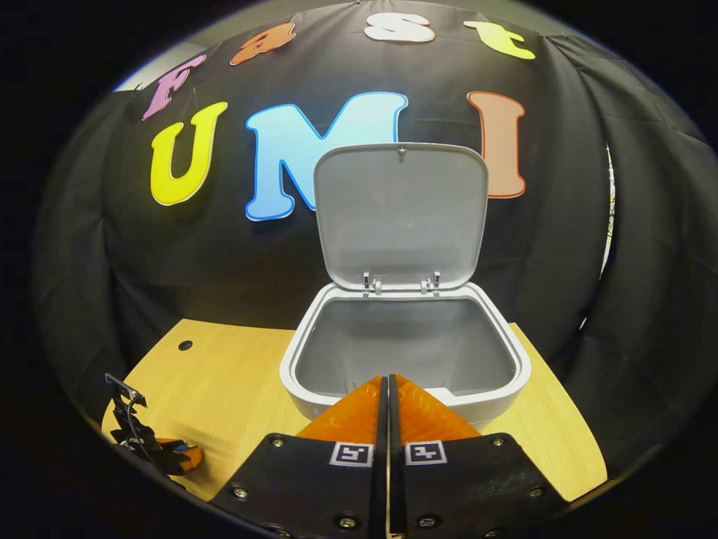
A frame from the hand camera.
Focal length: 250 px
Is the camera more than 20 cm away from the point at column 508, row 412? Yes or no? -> Yes.
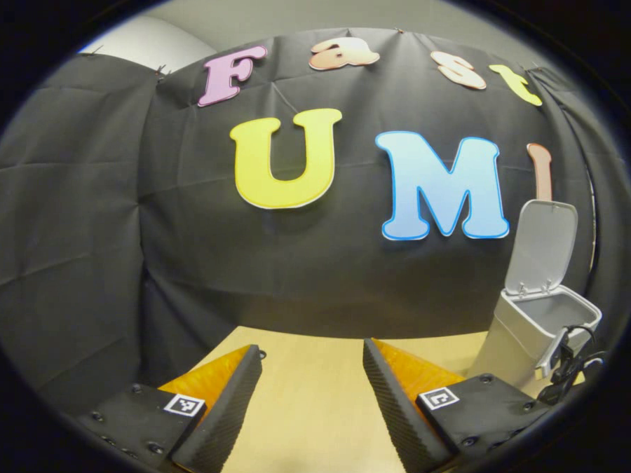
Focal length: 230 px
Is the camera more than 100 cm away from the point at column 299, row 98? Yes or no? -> No.
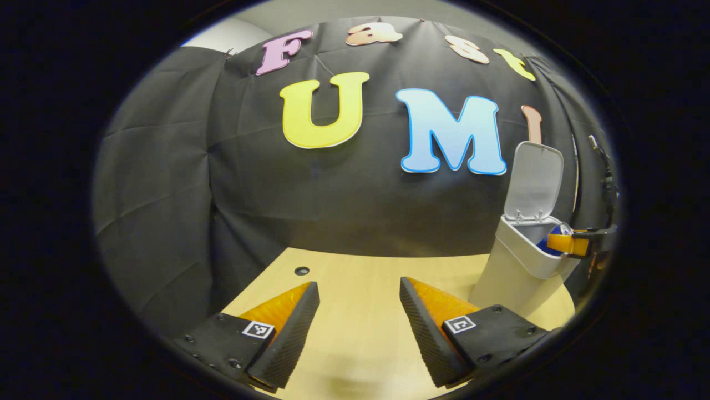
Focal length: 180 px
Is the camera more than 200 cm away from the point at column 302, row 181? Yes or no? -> No.
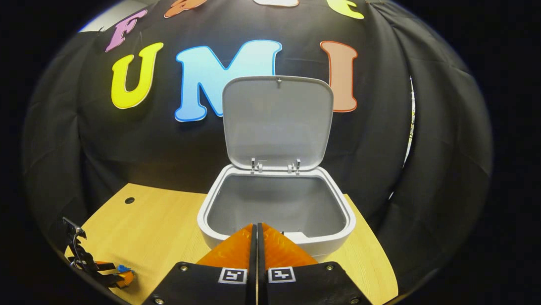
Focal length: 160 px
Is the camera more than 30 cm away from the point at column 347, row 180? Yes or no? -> Yes.
